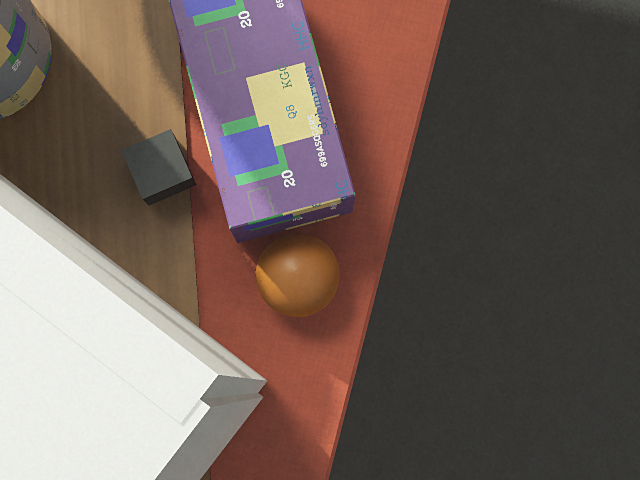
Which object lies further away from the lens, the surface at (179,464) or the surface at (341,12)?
the surface at (341,12)

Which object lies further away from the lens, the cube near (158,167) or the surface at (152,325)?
the cube near (158,167)

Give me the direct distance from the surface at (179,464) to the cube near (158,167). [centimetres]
31.7 cm

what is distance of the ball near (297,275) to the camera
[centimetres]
71.8 cm

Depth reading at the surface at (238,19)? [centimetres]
70.4 cm

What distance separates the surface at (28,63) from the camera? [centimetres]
72.0 cm

